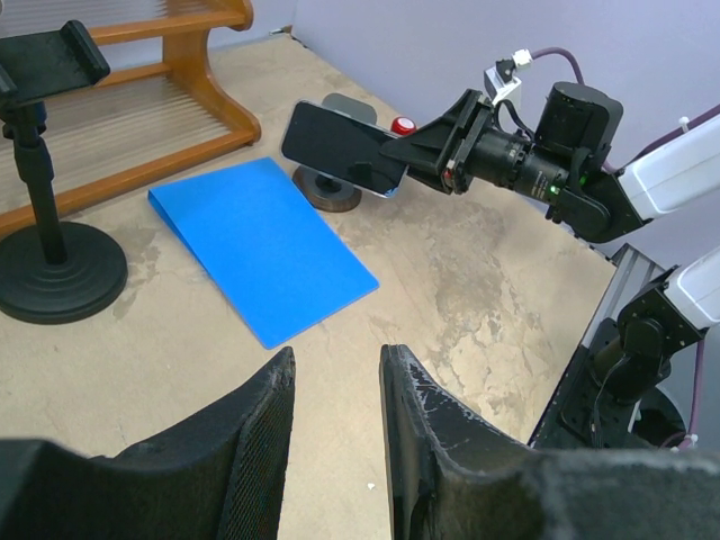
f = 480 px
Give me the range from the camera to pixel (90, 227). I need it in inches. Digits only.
18.9

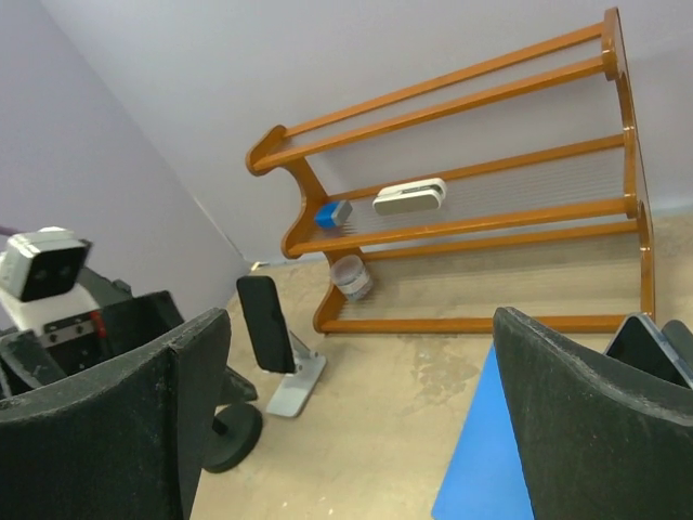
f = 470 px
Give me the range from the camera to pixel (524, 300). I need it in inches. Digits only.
25.1

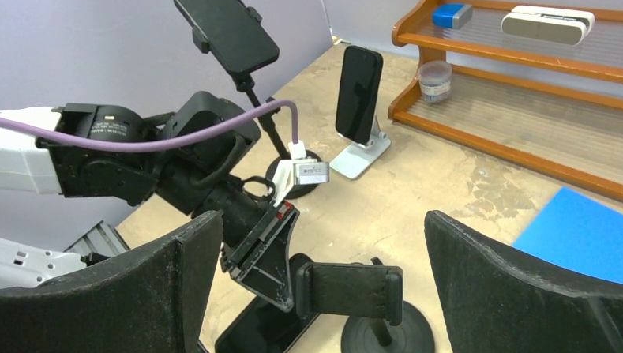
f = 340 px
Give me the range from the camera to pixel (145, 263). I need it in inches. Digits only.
3.6

